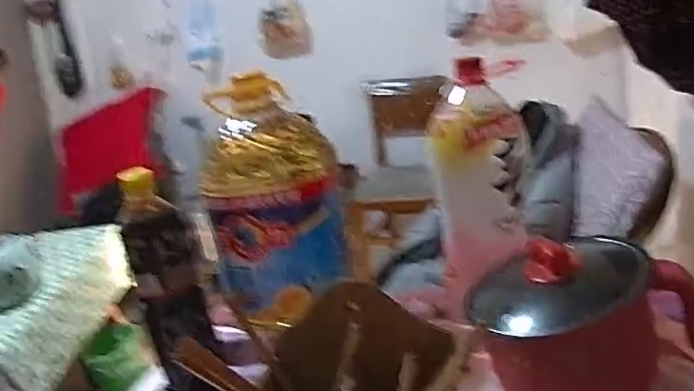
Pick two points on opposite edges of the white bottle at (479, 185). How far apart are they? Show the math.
Physical size: about 8.8 cm
Endpoints: (437, 191), (521, 180)
Size in pixels = sqrt((521 - 437)^2 + (191 - 180)^2) = 85 px
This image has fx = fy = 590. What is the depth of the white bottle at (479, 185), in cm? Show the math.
Depth = focal length * physical size / size in pixels = 590 * 8.8 / 85 = 61.1 cm
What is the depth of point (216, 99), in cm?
61.0
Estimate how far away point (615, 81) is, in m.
2.341
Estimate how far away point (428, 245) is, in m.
1.317
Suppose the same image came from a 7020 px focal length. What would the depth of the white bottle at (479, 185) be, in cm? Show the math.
Depth = focal length * physical size / size in pixels = 7020 * 8.8 / 85 = 726.8 cm
